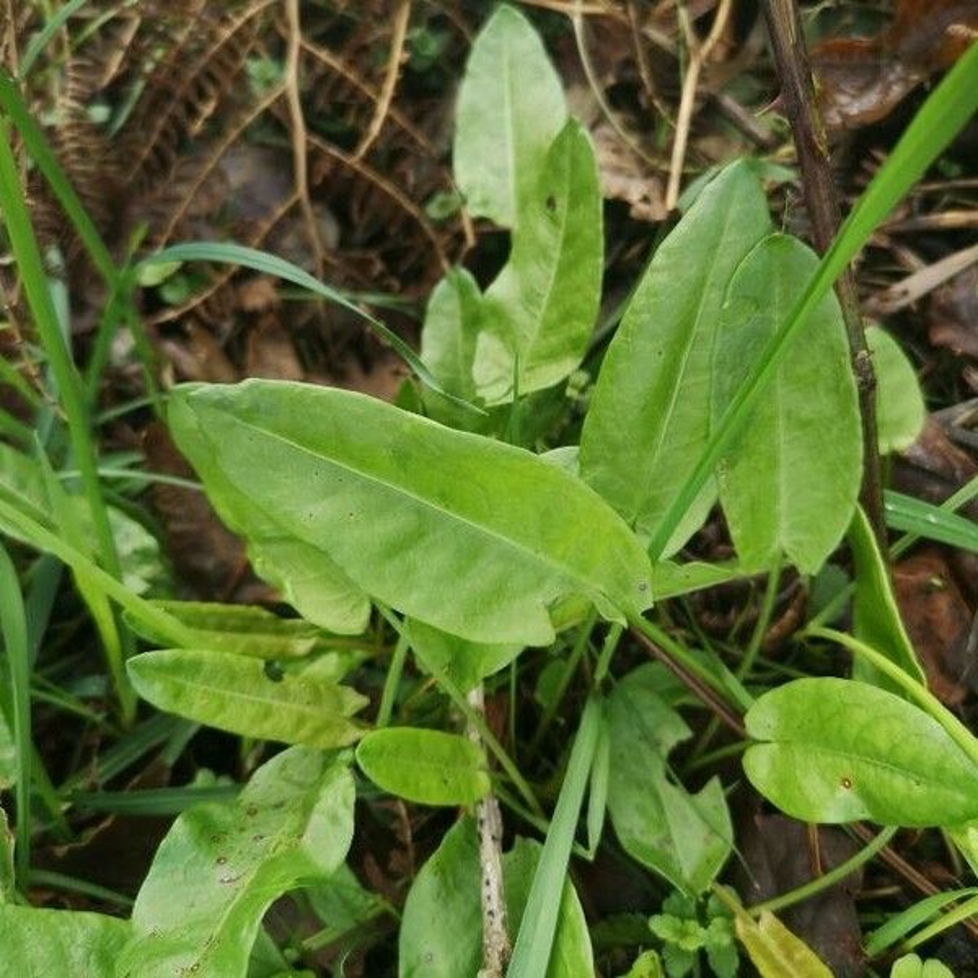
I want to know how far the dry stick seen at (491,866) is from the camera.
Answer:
From where the picture was taken, the dry stick seen at (491,866) is about 0.304 metres away.
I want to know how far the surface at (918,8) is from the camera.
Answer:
From where the picture was taken, the surface at (918,8) is about 0.360 metres away.
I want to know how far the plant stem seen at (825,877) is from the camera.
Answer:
From where the picture was taken, the plant stem seen at (825,877) is about 0.306 metres away.
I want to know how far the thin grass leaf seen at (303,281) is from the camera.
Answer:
From where the picture was taken, the thin grass leaf seen at (303,281) is about 0.311 metres away.
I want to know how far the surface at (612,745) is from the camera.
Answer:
From where the picture was taken, the surface at (612,745) is about 0.325 metres away.
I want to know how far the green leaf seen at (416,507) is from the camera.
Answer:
From where the picture was taken, the green leaf seen at (416,507) is about 0.282 metres away.
